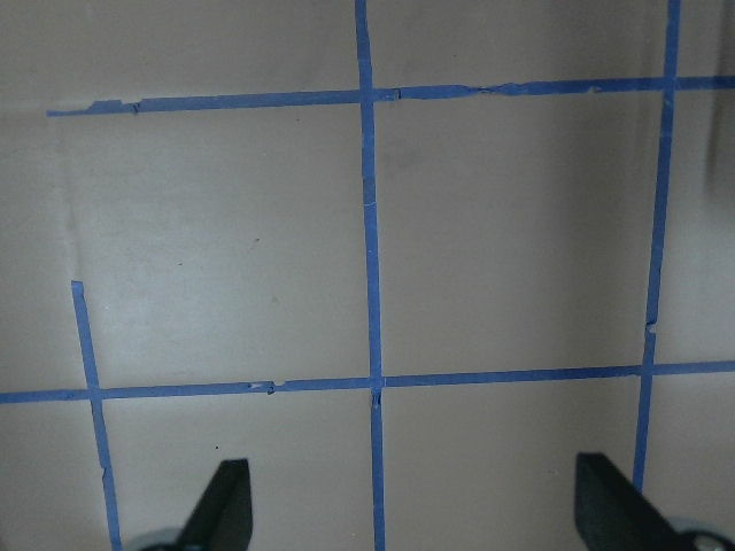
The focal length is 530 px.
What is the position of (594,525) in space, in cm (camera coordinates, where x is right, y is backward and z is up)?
(5.6, -13.2, -6.2)

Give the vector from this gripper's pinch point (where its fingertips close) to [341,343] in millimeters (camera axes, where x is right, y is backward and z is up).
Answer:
(-36, -299, -1)

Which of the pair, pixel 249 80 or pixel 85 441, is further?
pixel 85 441

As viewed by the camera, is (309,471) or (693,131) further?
(309,471)

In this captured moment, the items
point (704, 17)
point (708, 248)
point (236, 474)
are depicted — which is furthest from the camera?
point (708, 248)

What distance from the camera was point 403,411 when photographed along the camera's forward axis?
47.3 centimetres

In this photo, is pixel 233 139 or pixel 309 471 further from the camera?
pixel 309 471

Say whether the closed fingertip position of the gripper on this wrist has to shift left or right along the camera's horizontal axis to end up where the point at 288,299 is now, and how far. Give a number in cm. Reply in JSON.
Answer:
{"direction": "left", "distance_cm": 8.0}

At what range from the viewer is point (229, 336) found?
1.496 ft

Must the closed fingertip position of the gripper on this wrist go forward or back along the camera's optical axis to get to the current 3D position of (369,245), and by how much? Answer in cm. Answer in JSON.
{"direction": "forward", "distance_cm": 28.1}

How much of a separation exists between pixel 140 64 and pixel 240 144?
0.309 ft

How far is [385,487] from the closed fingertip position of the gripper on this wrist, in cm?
35.6

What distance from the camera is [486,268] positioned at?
17.57 inches

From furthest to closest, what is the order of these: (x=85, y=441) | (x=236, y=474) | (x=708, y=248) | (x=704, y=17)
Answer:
(x=85, y=441) → (x=708, y=248) → (x=704, y=17) → (x=236, y=474)

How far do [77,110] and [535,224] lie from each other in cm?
37.5

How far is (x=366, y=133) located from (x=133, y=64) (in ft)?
0.609

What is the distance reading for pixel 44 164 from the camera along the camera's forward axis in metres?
0.423

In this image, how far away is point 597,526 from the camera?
0.130 meters

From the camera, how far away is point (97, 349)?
456 mm

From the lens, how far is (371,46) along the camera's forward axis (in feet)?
1.339

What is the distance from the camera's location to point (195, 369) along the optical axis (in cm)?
46.2

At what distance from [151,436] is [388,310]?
0.240 m

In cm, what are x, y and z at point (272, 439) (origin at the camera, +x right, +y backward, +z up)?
(-8.7, -47.7, -14.6)

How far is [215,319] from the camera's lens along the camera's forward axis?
45.3cm

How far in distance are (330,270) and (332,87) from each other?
0.145m

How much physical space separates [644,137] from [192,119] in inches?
14.10

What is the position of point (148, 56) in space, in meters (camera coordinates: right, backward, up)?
(-0.169, -0.407, 0.167)
